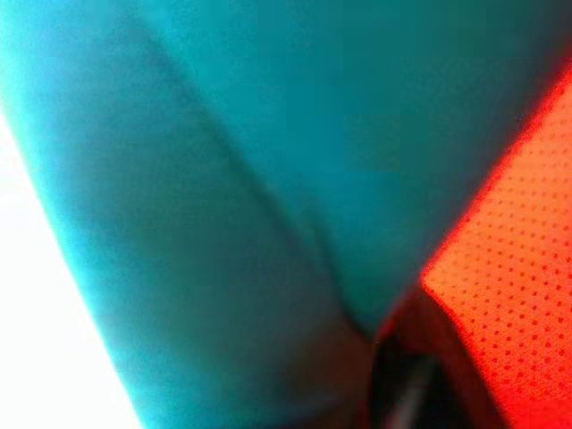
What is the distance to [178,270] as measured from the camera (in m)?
0.060

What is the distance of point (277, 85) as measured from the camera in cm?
6.3

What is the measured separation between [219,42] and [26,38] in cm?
4.0

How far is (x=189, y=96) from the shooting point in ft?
0.221

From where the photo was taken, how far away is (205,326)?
0.206 ft

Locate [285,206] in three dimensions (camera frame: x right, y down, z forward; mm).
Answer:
(1, -1, 61)

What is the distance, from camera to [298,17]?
0.061m

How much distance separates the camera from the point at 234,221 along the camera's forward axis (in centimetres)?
6.1

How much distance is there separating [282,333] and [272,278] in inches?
0.44

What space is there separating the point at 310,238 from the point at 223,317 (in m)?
0.021

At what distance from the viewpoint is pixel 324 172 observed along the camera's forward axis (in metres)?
0.059

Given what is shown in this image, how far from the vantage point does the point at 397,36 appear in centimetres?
5.7

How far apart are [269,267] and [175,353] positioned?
0.083ft

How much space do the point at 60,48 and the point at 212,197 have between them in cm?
4.3

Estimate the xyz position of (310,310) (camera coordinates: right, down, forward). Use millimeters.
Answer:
(5, 18, 65)

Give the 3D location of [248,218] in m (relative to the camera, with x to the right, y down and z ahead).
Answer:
(-0.006, 0.001, 0.061)

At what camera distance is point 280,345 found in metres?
0.065

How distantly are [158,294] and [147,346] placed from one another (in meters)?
0.013
